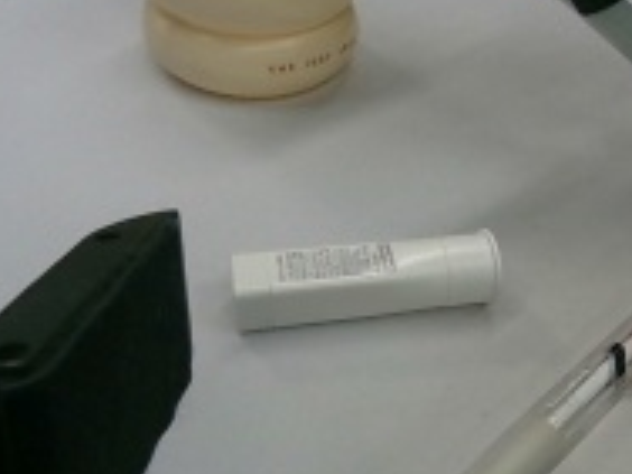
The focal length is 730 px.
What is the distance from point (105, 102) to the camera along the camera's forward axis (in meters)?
0.34

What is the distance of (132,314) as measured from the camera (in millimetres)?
83

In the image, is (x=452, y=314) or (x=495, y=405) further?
(x=452, y=314)

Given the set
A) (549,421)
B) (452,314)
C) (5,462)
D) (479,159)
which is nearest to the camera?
(5,462)

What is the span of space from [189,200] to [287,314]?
0.08 m

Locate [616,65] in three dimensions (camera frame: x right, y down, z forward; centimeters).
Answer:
(16.8, -9.6, 38.5)

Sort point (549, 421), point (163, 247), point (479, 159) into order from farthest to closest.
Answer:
point (479, 159) → point (549, 421) → point (163, 247)

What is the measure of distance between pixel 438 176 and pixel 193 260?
0.11m

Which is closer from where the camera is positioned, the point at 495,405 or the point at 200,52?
the point at 495,405

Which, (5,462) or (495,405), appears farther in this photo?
(495,405)

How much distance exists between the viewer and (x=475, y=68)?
0.37 meters

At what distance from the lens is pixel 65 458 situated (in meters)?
0.07

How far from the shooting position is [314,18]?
0.31 m

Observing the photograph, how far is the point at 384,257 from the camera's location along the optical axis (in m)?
0.24

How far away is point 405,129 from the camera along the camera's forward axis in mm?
333

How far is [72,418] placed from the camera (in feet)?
0.23

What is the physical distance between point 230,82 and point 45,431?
0.27 meters

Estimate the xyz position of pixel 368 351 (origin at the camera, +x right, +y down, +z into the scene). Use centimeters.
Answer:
(1.8, 3.7, 24.1)

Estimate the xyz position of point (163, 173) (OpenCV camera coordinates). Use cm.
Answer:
(-6.1, -2.6, 30.2)

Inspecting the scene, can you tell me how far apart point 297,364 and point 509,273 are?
0.289 feet

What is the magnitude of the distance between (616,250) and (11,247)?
0.743 feet

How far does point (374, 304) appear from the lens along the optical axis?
0.792ft
